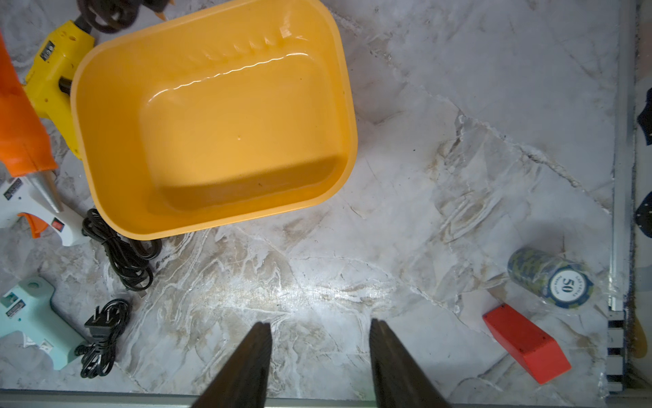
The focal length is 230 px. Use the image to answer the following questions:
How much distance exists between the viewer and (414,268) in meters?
0.249

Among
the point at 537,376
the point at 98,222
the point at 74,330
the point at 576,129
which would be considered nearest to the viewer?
the point at 537,376

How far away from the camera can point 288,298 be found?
0.870 ft

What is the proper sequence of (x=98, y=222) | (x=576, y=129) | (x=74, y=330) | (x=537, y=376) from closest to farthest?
1. (x=537, y=376)
2. (x=576, y=129)
3. (x=98, y=222)
4. (x=74, y=330)

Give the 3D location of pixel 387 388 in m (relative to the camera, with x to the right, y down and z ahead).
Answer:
(0.022, 0.058, 0.076)

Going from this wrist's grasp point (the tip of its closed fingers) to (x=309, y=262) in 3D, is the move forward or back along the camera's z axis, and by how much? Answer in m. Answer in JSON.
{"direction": "forward", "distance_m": 0.164}

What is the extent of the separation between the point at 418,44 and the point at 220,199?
0.260 metres

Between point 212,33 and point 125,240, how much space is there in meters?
0.232

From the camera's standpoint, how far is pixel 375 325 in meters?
0.091

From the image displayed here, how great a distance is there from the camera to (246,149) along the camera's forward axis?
0.253 m

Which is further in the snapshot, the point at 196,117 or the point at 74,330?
the point at 74,330

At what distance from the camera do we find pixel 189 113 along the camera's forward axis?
0.254 meters

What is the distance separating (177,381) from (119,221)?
20.9 cm

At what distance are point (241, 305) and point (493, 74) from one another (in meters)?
0.357

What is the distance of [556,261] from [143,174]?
1.342 feet

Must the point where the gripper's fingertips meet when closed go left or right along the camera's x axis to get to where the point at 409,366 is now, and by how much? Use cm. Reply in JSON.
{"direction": "right", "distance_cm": 2.6}

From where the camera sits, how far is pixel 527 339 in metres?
0.199

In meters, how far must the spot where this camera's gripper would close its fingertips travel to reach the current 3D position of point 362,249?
0.164

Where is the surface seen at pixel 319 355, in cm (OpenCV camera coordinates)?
(-0.2, 16.6, 26.7)

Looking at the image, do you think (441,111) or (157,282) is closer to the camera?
(441,111)

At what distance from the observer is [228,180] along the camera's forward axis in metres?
0.258

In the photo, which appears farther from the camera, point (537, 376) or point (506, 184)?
point (506, 184)

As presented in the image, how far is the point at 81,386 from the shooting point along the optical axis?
0.994 ft

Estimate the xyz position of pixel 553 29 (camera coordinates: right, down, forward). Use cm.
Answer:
(22.4, -15.6, 22.0)

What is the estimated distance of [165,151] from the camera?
260 millimetres

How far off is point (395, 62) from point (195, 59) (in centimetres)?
20.1

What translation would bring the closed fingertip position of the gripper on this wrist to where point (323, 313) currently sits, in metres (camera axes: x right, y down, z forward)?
(0.002, 0.068, 0.167)
